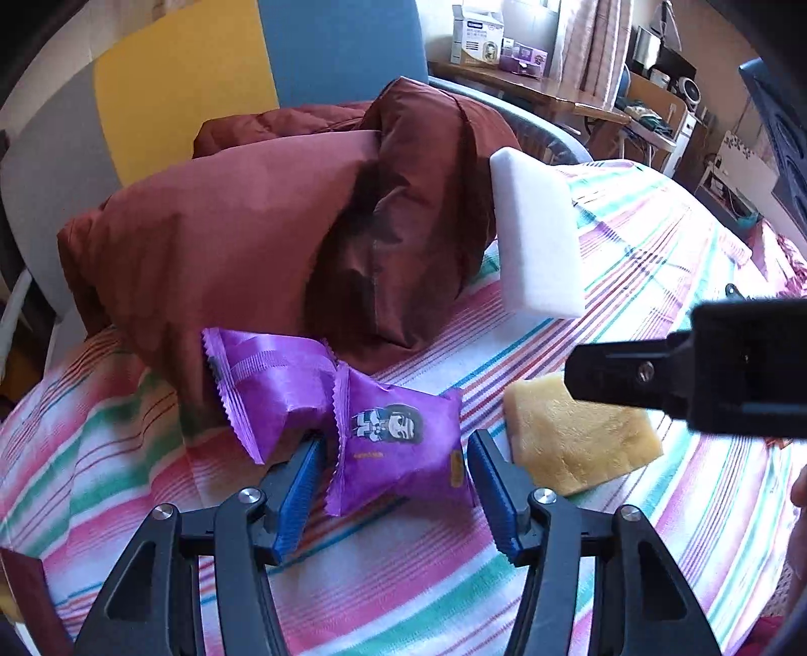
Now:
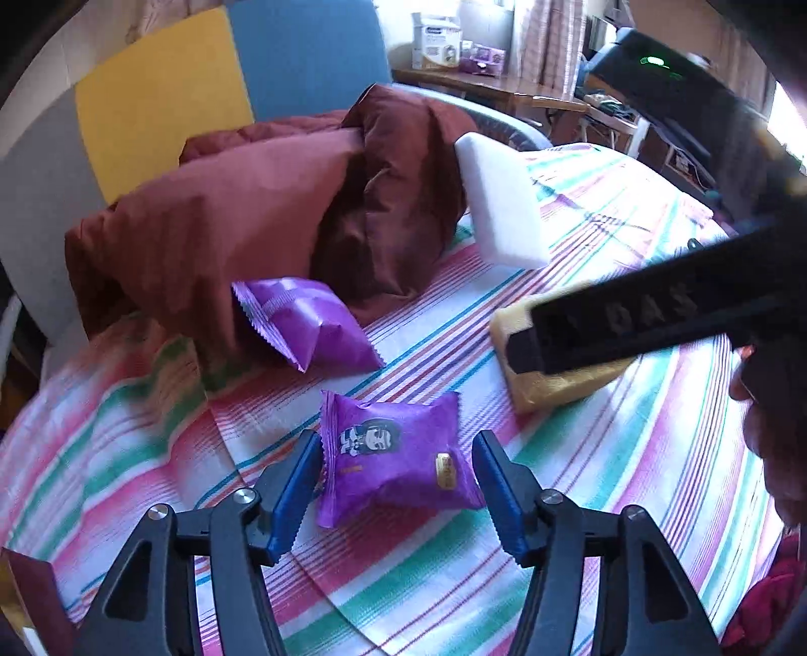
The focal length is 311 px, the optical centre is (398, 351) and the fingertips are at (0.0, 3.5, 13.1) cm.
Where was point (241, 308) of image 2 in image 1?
[208, 364]
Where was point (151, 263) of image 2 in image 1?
[125, 290]
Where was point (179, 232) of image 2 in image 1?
[153, 259]
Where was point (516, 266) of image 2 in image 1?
[544, 315]
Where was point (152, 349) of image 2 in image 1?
[138, 369]
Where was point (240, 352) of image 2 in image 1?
[209, 410]
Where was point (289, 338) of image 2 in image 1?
[252, 419]
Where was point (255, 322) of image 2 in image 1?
[222, 385]
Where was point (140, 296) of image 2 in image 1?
[117, 321]
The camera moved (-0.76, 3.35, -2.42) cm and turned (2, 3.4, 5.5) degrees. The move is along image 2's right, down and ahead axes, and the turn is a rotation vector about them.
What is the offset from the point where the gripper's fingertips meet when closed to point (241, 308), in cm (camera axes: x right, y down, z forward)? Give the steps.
Match in image 1: (208, 364)
Lens distortion: too large to triangulate
Estimated depth ≈ 12.0 cm
Right of the camera ≈ -6.7 cm
Down from the camera ≈ -1.8 cm
From the fingertips = (right, down, depth) - fingertips = (-6.7, -1.8, 12.0) - (0.0, 3.5, 13.1) = (-6.7, -5.3, -1.1) cm
Would closing now pinch that exact spot? no
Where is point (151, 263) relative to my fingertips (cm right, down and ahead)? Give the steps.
Match in image 1: (125, 290)
Lens distortion: too large to triangulate
Estimated depth ≈ 12.2 cm
Right of the camera ≈ -13.2 cm
Down from the camera ≈ -4.7 cm
From the fingertips = (right, down, depth) - fingertips = (-13.2, -4.7, 12.2) - (0.0, 3.5, 13.1) = (-13.2, -8.2, -0.9) cm
Would closing now pinch that exact spot? no
